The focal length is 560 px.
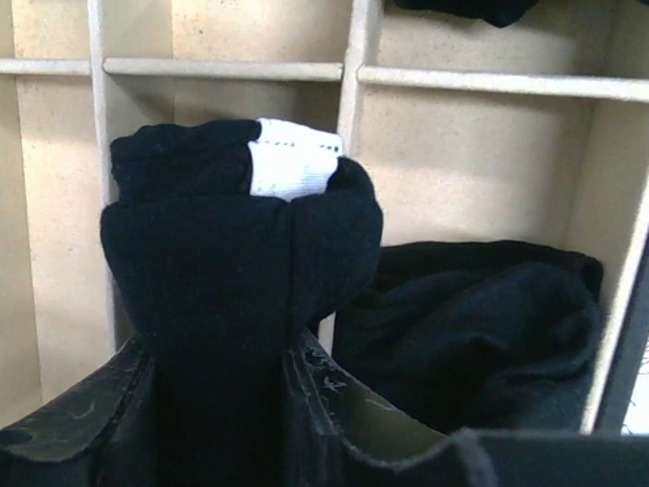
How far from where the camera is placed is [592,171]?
0.485 feet

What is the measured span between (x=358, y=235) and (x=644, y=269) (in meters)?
0.055

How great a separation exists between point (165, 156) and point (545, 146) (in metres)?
0.101

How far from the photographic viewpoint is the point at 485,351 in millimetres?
120

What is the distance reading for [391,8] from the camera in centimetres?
15.1

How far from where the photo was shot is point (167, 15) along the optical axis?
0.509 feet

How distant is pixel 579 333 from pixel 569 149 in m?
0.060

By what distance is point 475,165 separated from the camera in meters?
0.161

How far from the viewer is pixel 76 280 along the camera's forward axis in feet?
0.619

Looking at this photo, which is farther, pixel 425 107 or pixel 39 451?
pixel 425 107

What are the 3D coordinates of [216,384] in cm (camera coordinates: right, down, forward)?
(-2.2, 2.9, 11.3)

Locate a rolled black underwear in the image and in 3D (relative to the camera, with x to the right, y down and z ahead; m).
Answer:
[238, 238], at (-0.017, -0.001, 0.107)

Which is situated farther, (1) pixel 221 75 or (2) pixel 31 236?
(2) pixel 31 236

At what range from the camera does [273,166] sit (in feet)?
0.357

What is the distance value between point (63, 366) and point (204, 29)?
0.432ft

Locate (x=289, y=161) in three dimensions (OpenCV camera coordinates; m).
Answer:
(-0.007, -0.016, 0.110)

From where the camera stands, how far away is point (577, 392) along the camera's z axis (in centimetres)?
11.2

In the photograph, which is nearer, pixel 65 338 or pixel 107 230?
pixel 107 230
